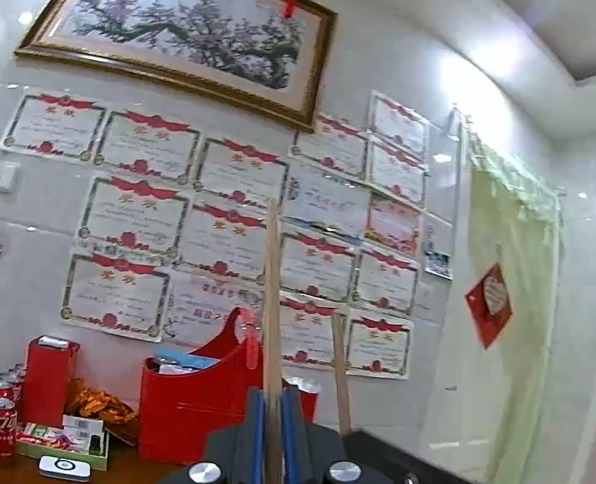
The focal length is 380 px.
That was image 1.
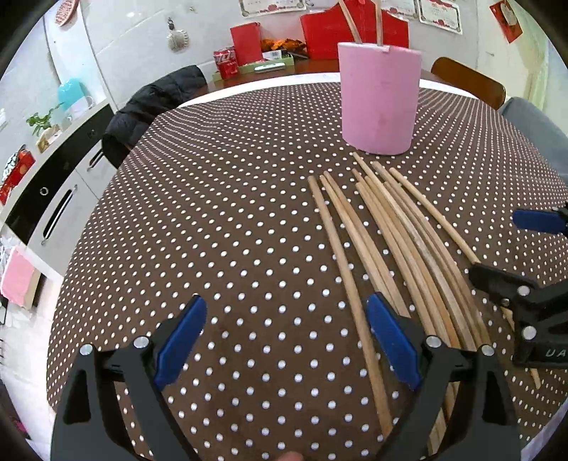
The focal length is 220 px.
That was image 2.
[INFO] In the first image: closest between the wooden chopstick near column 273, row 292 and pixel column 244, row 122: wooden chopstick near column 273, row 292
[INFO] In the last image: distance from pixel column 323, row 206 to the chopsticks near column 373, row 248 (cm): 5
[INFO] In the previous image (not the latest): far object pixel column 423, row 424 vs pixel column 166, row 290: pixel column 423, row 424
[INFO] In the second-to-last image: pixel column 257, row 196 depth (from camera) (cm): 106
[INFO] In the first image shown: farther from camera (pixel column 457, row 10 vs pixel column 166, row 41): pixel column 457, row 10
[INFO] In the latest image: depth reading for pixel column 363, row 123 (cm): 17
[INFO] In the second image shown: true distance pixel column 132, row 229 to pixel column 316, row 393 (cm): 21
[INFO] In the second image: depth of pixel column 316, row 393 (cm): 9
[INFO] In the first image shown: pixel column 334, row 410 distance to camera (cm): 108
